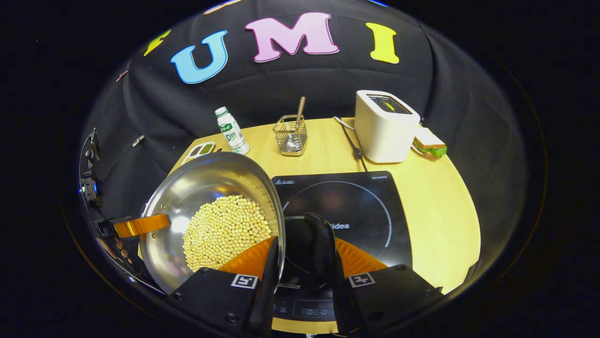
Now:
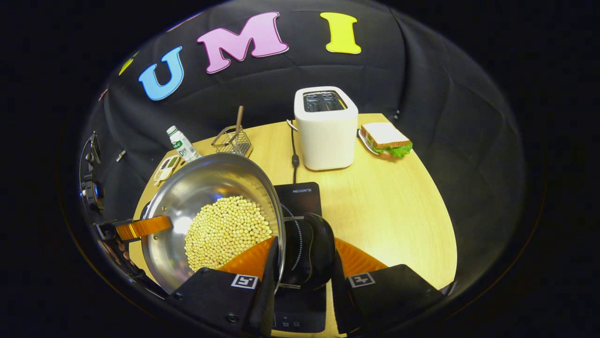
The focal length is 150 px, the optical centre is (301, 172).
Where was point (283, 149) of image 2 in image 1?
[339, 143]
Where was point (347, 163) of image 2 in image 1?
[402, 158]
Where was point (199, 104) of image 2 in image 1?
[239, 93]
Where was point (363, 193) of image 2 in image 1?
[416, 183]
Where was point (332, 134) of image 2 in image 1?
[400, 132]
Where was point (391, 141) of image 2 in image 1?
[433, 143]
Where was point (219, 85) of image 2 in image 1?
[264, 75]
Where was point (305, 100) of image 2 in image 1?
[373, 101]
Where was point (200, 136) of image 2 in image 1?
hidden
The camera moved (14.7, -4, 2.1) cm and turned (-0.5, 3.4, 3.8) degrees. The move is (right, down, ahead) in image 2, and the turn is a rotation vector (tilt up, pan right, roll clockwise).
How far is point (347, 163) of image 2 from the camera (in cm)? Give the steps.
Same point in image 1: (402, 158)
Lens distortion: too large to triangulate
Depth ≈ 33.9 cm
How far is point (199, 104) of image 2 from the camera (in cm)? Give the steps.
Same point in image 1: (239, 93)
Lens distortion: too large to triangulate
Depth ≈ 55.0 cm
